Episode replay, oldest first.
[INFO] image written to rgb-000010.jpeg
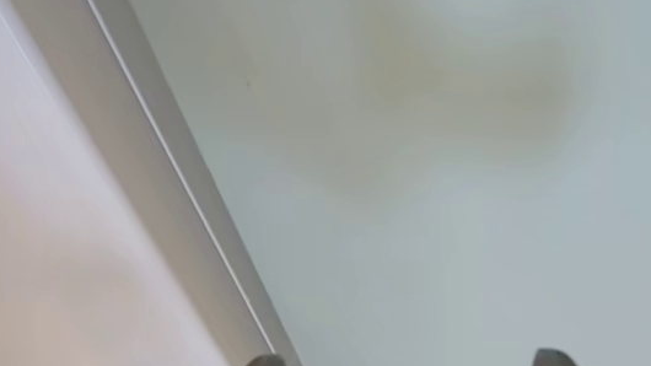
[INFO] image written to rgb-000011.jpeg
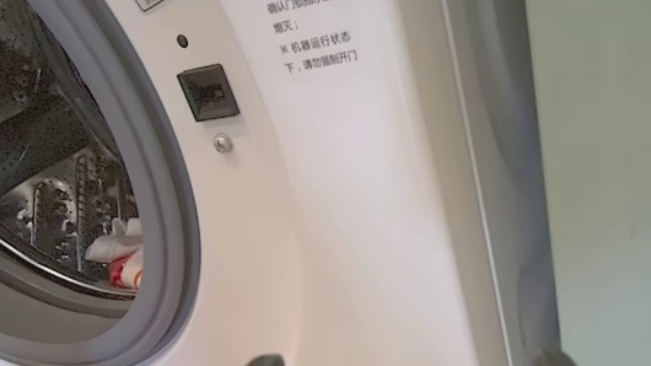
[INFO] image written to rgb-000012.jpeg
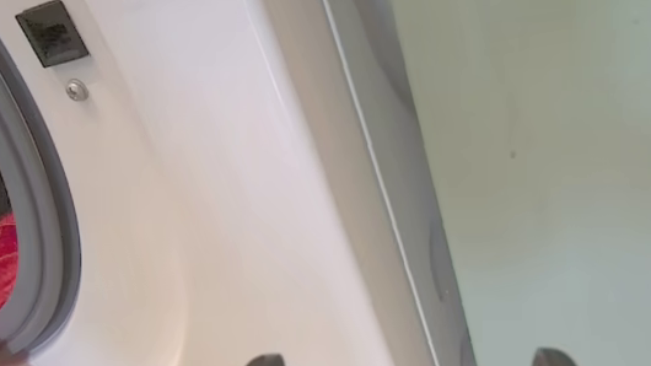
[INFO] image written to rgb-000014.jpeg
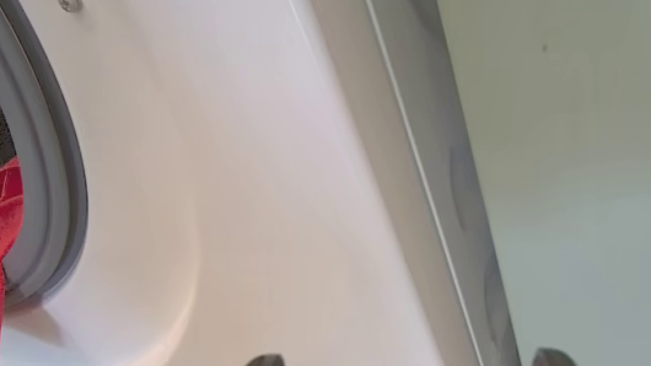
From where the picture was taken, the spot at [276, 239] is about 27 cm away.
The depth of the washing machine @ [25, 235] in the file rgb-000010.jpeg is 29 cm.
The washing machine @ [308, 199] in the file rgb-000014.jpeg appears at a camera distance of 25 cm.
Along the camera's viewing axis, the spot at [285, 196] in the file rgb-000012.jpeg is 24 cm out.
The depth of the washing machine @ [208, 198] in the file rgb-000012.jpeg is 26 cm.
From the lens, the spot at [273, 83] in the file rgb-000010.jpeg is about 25 cm away.
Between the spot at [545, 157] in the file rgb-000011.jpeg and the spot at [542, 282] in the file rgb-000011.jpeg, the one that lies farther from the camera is the spot at [542, 282] in the file rgb-000011.jpeg.
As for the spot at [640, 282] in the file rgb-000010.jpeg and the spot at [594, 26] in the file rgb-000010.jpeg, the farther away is the spot at [640, 282] in the file rgb-000010.jpeg.
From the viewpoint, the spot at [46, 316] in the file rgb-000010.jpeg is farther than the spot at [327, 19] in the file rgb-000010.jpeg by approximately 9 cm.
